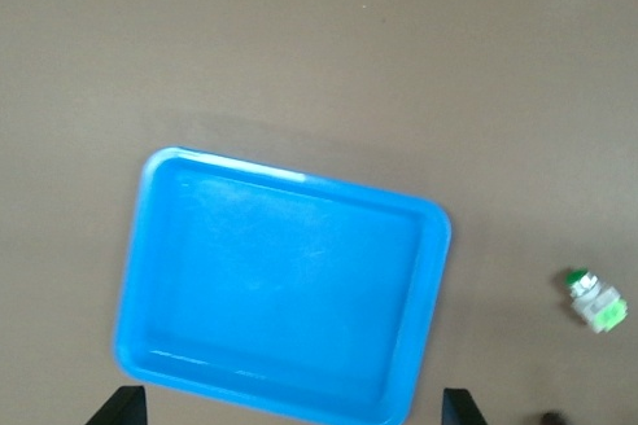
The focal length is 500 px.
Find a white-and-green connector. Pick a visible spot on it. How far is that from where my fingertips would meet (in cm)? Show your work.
Where the fingertips would meet: pixel (294, 417), depth ≈ 16.4 cm
White-and-green connector: pixel (594, 301), depth ≈ 52.2 cm
Ahead = object depth - fingertip depth = 52.2 - 16.4 = 35.8 cm
Right of the fingertips ≈ 29.1 cm
Down from the fingertips ≈ 1.5 cm
Straight-line distance = √(ahead² + right² + down²) = √(35.8² + 29.1² + 1.5²) = 46.2 cm
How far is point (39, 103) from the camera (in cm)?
56.9
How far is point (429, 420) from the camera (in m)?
0.575
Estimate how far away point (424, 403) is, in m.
0.573
